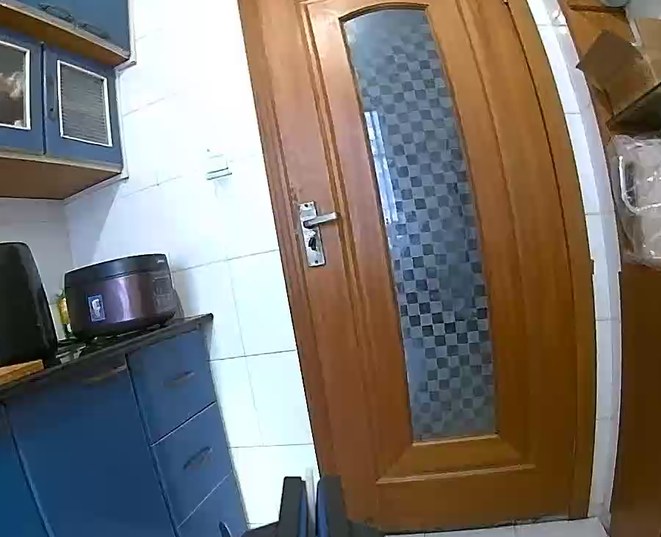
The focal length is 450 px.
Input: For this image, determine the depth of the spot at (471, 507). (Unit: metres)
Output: 1.193 metres
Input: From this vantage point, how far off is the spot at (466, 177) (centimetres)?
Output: 119.4 centimetres
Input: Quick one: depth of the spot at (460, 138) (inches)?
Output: 46.9 inches
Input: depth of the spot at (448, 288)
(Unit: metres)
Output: 1.213 metres
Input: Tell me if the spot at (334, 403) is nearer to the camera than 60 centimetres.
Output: No
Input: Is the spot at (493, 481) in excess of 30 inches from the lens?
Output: Yes
